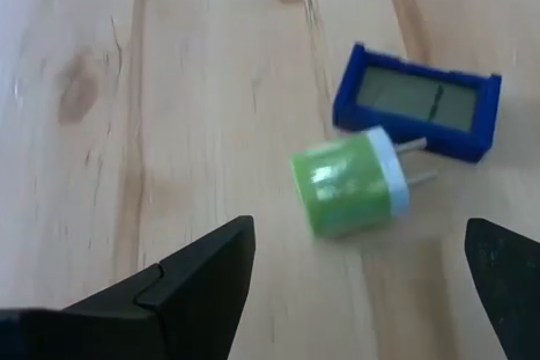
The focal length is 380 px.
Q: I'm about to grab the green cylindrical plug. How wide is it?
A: approx. 3.5 cm
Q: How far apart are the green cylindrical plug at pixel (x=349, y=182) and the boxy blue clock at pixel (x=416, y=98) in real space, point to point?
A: approx. 5.3 cm
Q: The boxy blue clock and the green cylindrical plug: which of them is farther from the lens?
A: the boxy blue clock
